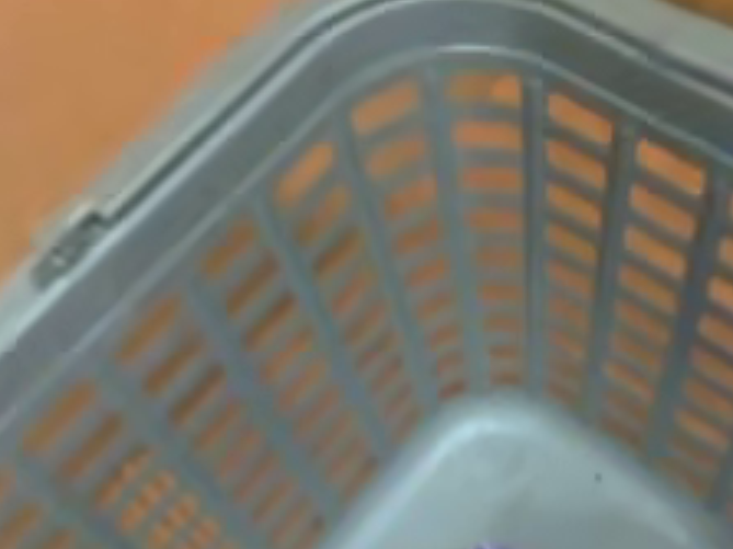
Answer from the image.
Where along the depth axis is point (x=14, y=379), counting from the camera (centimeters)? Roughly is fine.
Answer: roughly 30 centimeters
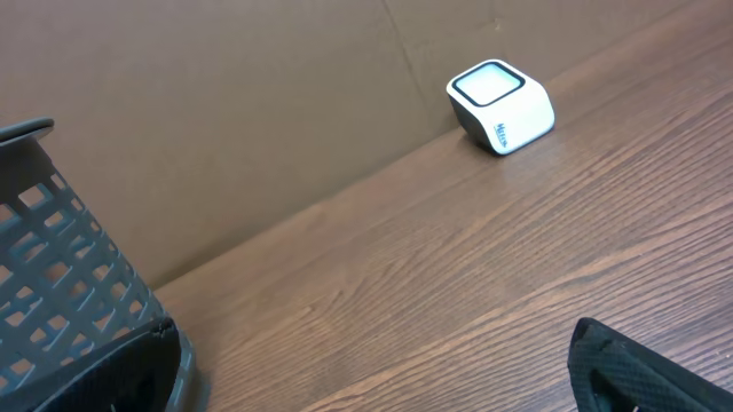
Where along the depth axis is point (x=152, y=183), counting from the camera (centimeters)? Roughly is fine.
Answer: roughly 61 centimeters
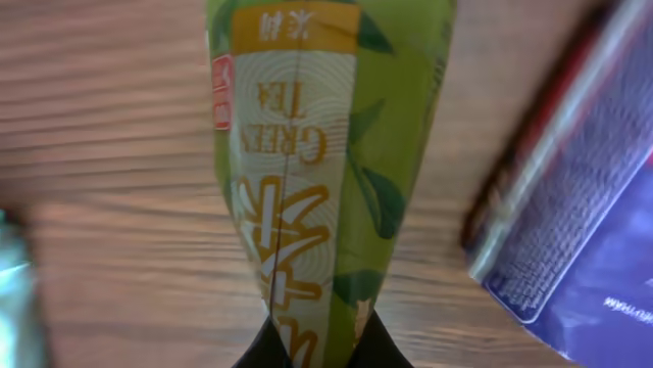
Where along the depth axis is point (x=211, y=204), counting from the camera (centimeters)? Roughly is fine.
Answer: roughly 15 centimeters
